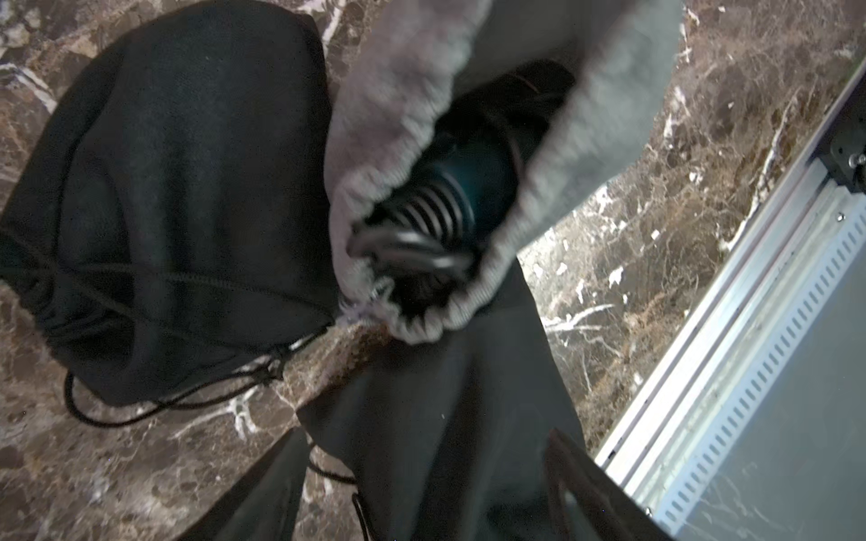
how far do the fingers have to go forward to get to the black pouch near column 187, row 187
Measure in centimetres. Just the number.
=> 8.0
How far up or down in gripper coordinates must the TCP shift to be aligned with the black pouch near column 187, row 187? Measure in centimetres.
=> 5.6 up
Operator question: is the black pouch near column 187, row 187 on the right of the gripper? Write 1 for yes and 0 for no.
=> 0
